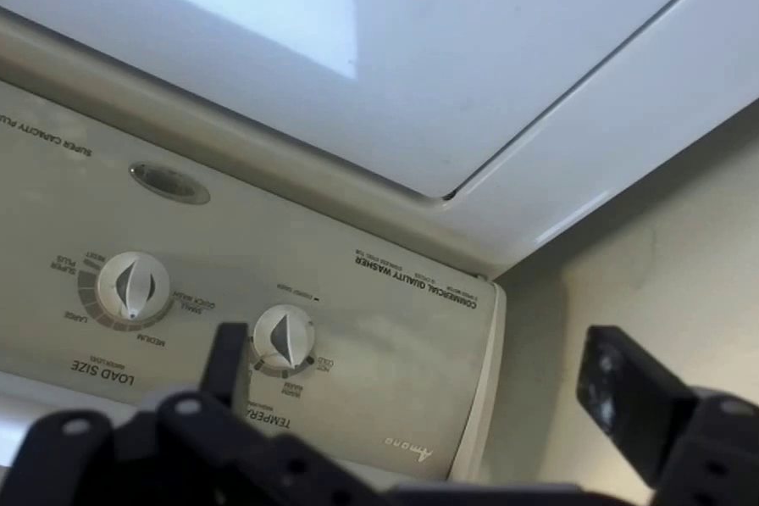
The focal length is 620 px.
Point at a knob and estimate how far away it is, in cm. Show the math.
Position in the image: (280, 331)
Opposite edges: (280, 369), (287, 304)
Apparent span = sqrt((287 - 280)**2 + (369 - 304)**2) = 65 px
Real span ~ 4.0 cm
Depth = focal length * real span / apparent span = 620 * 4.0 / 65 = 38.2 cm
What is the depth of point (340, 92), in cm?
36.0
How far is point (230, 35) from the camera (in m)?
0.34
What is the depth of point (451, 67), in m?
0.34
